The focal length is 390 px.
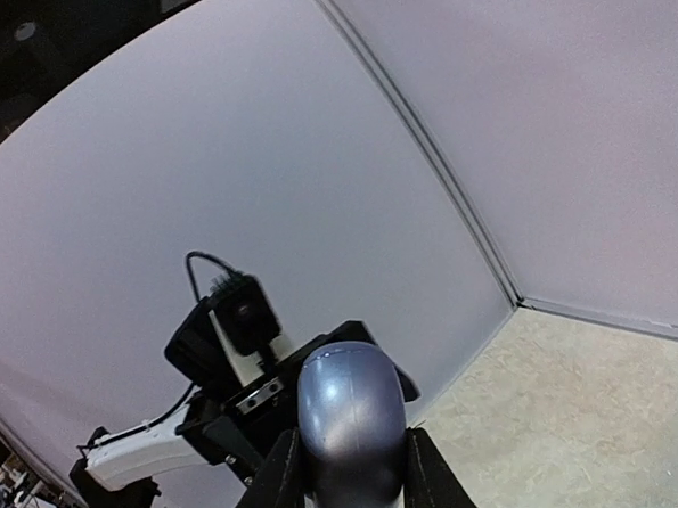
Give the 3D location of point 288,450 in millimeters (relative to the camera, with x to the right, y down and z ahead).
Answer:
(-12, 45, 81)

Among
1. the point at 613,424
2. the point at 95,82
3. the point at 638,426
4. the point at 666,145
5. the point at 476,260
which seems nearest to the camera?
the point at 666,145

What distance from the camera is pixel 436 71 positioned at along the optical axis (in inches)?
24.42

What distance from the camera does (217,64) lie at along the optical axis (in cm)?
62.9

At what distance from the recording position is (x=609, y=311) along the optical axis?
635 mm

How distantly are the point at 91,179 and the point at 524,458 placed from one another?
2.823 feet

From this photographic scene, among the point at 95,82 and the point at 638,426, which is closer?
the point at 638,426

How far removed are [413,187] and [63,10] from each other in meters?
2.585

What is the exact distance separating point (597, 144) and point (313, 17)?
0.580 meters

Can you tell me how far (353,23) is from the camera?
69.1 cm

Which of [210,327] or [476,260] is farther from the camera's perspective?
[476,260]

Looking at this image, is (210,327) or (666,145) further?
(666,145)

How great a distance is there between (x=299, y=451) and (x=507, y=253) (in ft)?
2.760

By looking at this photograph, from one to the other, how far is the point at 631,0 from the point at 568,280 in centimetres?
56.0

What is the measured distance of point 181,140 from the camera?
0.619m

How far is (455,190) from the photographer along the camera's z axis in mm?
801

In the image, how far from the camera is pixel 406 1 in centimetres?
55.0

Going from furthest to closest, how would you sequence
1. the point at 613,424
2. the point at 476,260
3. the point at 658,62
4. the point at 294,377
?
the point at 476,260, the point at 613,424, the point at 658,62, the point at 294,377

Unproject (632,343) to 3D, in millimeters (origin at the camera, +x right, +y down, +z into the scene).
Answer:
(522, 162, 542)

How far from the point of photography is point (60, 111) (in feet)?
1.751

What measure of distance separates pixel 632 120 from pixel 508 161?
26.4cm

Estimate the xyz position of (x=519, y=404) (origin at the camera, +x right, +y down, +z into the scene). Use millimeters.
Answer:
(328, 279, 624)

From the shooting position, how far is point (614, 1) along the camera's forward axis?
0.296 meters
